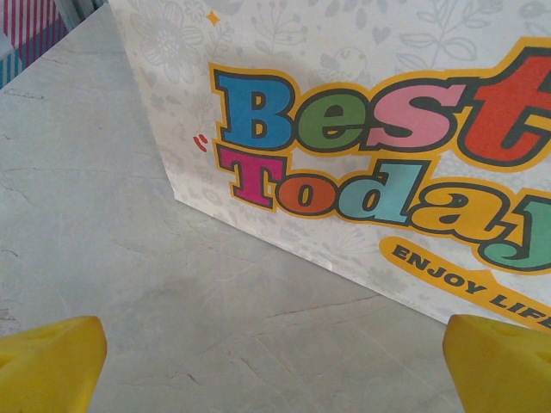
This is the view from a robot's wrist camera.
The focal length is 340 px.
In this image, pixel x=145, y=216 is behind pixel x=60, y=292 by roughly 3 cm.
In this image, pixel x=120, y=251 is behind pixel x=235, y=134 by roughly 4 cm.
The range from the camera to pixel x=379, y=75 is 9 cm.
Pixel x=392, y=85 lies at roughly 9 cm from the camera.
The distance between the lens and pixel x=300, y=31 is 9 cm.
